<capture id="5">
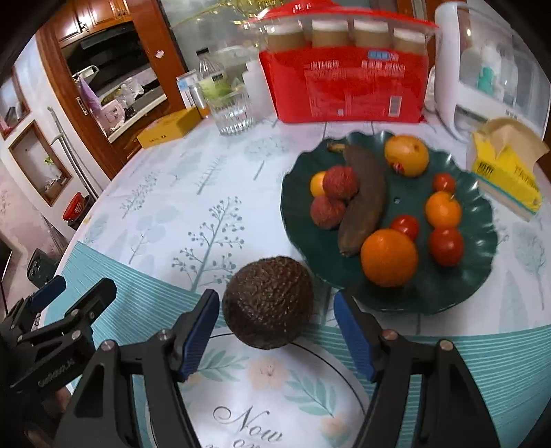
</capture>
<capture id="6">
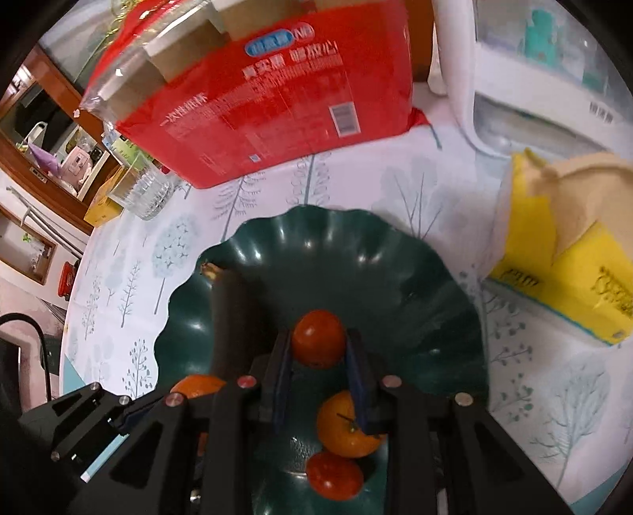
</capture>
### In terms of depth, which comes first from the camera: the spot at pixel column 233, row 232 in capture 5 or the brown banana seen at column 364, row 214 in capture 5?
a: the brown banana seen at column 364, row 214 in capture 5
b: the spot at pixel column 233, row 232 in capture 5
a

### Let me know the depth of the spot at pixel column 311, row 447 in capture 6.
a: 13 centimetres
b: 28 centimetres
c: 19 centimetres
a

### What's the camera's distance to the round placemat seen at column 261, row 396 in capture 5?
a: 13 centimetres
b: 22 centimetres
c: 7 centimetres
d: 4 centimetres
a

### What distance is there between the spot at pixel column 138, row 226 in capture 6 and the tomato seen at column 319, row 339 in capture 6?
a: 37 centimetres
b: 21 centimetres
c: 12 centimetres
a

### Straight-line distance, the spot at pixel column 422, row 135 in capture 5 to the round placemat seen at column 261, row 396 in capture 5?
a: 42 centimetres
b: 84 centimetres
a

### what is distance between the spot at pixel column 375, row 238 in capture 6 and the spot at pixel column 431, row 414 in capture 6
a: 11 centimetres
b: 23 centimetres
a

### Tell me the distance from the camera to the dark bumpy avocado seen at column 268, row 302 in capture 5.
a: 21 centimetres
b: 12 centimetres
b

